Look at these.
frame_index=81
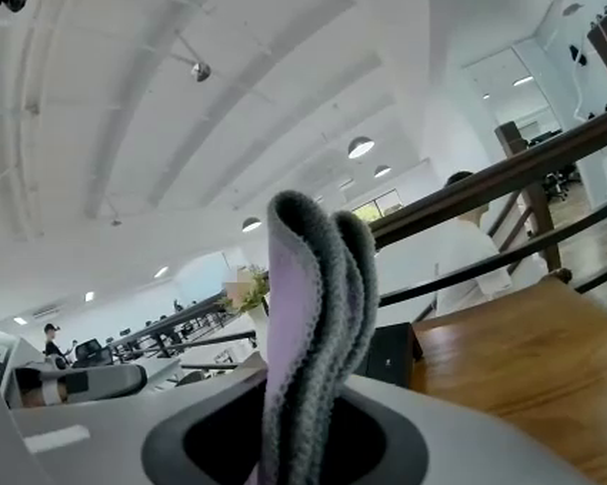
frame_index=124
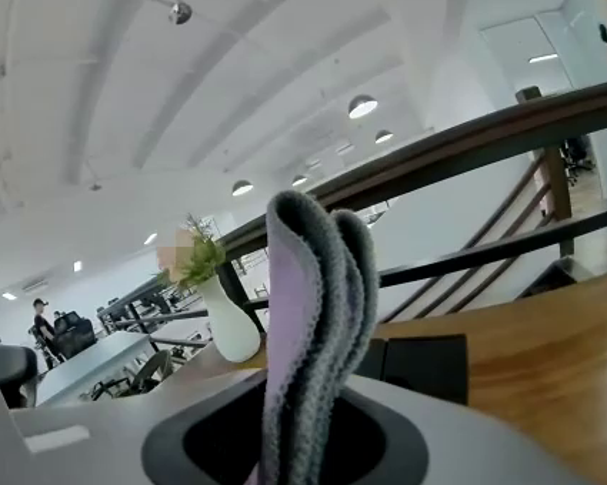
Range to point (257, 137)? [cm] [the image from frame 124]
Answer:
I'd estimate 520.2 centimetres.
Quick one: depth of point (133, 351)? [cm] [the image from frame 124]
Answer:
Point (133, 351) sits about 97.2 centimetres away.
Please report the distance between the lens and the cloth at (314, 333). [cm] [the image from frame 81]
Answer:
7.2 centimetres.
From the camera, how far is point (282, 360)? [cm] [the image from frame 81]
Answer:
Point (282, 360) sits about 7.3 centimetres away.
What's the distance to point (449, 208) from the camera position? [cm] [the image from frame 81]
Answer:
Close to 56.8 centimetres.
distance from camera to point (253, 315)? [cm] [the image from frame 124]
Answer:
Somewhere near 70.5 centimetres.
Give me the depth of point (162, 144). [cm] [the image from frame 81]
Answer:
345.7 centimetres or so.
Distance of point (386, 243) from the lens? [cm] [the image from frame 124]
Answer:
Point (386, 243) sits about 186.7 centimetres away.
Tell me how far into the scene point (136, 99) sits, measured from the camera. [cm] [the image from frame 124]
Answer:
Approximately 271.3 centimetres.
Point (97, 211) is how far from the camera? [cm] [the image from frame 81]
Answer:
Point (97, 211) sits about 386.5 centimetres away.
